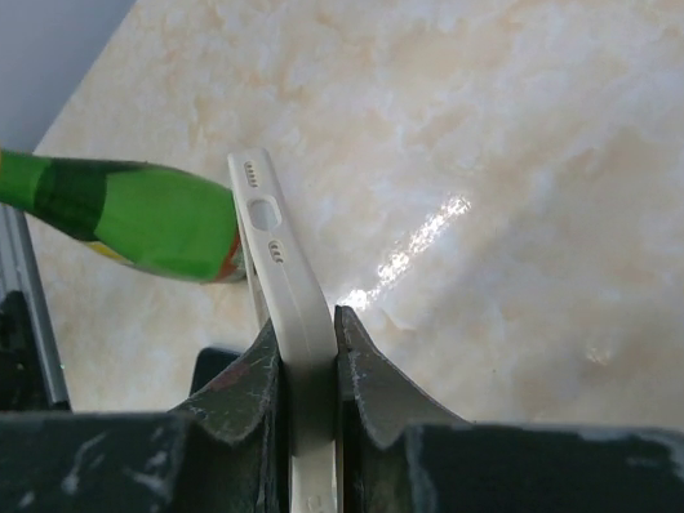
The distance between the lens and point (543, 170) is 261 millimeters.
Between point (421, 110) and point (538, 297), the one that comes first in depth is point (538, 297).
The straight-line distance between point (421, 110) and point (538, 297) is 133 millimeters.
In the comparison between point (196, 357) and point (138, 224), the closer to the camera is point (138, 224).
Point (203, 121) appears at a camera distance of 424 millimeters.
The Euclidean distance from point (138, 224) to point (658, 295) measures 259 millimeters.
